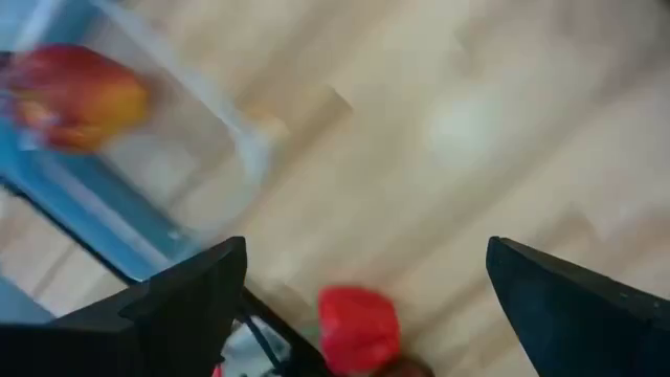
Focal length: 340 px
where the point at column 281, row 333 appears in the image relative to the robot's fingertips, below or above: Below.
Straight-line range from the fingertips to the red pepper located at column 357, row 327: 8.0 inches.
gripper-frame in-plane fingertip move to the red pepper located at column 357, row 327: Right by 0.2 inches; down by 6.0 inches.
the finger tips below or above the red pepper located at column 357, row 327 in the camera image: Above.
